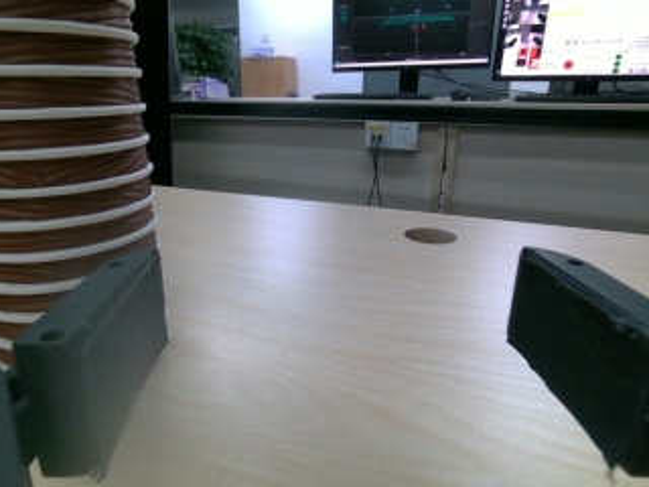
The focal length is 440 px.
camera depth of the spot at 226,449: 17.3cm.
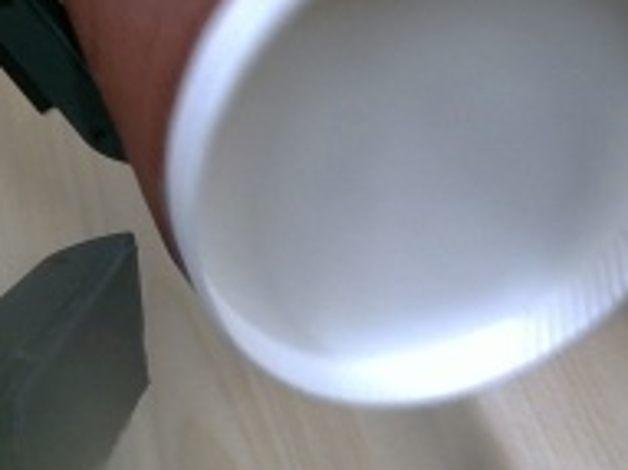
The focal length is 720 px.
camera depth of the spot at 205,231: 6.9cm.
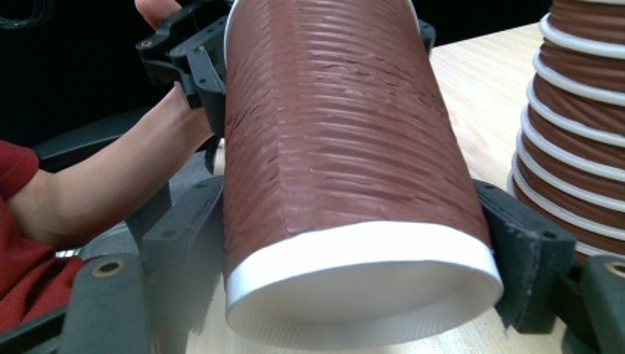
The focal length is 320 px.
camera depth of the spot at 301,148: 6.2cm.
